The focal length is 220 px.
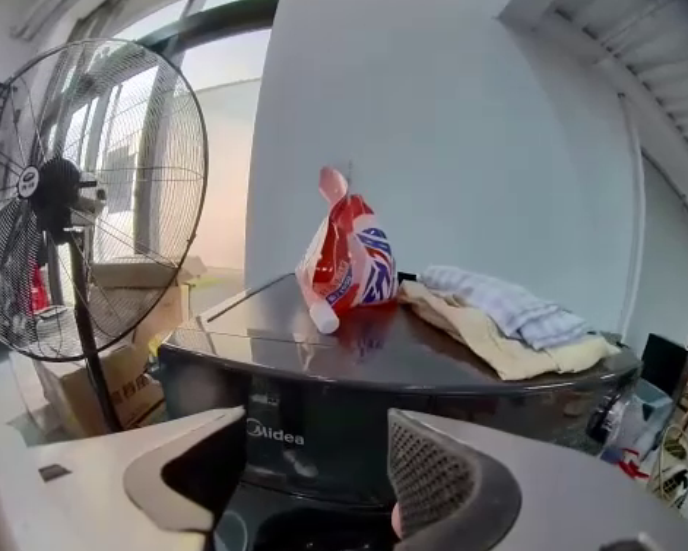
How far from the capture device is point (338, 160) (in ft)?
2.778

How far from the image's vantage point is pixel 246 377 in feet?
0.420

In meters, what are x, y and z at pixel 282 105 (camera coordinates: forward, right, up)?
(0.818, -0.240, 0.732)

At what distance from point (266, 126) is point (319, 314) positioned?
3.168 ft

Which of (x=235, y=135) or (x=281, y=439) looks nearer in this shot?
(x=281, y=439)

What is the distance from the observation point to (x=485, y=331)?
0.625ft

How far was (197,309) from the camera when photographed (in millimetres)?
1110

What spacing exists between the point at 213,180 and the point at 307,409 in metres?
1.447

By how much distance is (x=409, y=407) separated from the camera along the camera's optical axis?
0.126 m

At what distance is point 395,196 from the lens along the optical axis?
2.824ft

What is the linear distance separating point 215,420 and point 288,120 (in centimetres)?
105.4

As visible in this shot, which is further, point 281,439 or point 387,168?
point 387,168

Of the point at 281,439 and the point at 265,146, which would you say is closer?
the point at 281,439

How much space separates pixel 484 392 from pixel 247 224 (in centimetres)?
94.4

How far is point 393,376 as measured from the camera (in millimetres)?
135

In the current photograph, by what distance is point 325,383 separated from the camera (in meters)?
0.124

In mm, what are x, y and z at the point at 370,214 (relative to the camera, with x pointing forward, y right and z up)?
(316, 38, 88)
